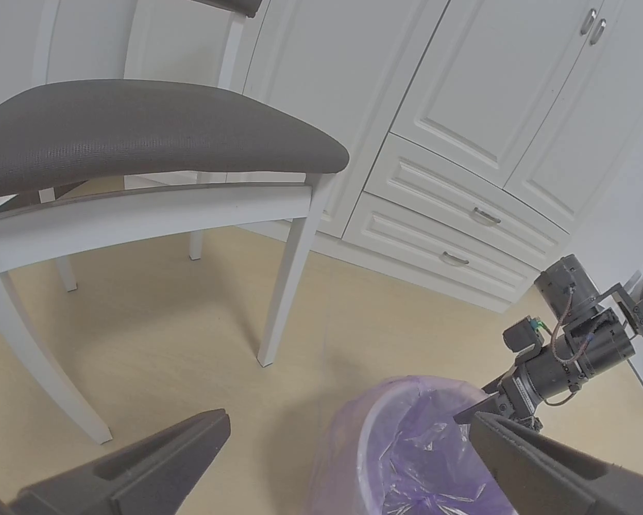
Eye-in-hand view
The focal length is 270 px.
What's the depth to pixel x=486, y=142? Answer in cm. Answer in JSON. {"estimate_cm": 65.1}
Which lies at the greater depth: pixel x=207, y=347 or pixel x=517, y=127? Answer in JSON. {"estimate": "pixel x=517, y=127"}
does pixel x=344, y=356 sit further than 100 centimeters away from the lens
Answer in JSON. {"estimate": false}
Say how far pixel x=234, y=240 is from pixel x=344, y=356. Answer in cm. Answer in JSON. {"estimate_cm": 49.7}
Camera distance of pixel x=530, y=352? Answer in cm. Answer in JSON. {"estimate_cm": 22.2}
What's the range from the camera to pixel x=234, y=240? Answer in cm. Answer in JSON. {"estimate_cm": 83.9}
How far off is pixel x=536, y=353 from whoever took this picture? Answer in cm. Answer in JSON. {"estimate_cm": 21.8}
